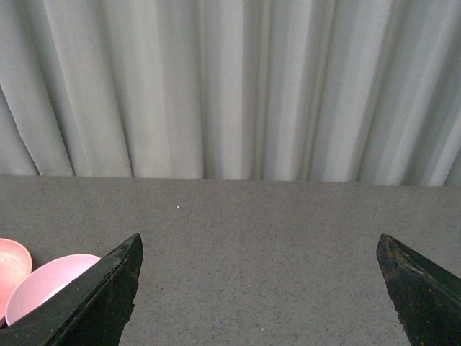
the bowl at column 60, row 272 offset above or below gripper aim (wrist camera) (cm) ... down 25.5
forward reach from fingertips to the bowl at column 60, row 272 (cm) ... 21.0
the bowl at column 60, row 272 L-R distance from jaws (cm) ... left 25.5
